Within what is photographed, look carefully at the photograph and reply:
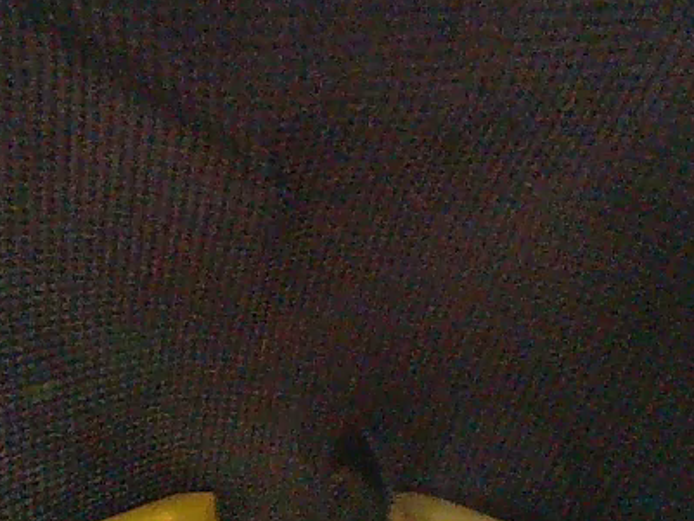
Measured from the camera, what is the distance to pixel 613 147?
0.09 metres

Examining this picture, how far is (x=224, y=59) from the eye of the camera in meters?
0.07

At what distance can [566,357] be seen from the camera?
98 mm

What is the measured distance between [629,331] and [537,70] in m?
0.04

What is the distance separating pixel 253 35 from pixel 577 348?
6.2 cm

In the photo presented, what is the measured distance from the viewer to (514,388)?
0.10 metres

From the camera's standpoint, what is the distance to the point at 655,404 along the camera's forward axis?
0.333 feet

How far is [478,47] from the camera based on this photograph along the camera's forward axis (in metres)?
0.08

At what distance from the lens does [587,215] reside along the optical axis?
3.63 inches

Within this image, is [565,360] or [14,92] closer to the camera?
[14,92]

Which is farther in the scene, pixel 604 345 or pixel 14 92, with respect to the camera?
pixel 604 345

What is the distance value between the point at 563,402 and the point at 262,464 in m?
0.04

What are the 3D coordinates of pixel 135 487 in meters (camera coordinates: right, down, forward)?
(-0.027, 0.029, 0.084)

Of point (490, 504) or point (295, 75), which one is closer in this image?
point (295, 75)

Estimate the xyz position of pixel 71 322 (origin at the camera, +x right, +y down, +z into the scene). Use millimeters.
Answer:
(-33, 7, 79)

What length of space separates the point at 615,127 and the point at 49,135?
67 millimetres

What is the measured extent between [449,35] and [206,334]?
0.151ft

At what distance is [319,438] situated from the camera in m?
0.09

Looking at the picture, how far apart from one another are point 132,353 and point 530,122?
5.7 cm

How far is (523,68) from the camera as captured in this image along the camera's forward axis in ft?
0.27

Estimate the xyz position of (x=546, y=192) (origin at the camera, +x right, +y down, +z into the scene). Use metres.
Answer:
(0.025, -0.009, 0.089)
